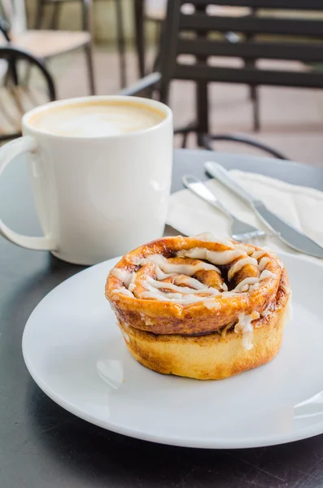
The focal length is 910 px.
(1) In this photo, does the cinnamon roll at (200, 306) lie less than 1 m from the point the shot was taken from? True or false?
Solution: true
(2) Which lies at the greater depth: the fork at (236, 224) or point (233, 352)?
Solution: It's the fork at (236, 224).
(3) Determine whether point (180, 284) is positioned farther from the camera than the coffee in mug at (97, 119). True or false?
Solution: false
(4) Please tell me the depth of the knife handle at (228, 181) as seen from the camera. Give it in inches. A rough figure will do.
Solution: About 25 in from the camera.
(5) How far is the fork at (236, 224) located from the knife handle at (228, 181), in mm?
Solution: About 63 mm, straight-line.
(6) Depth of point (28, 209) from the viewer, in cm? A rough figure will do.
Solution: 63 cm from the camera.
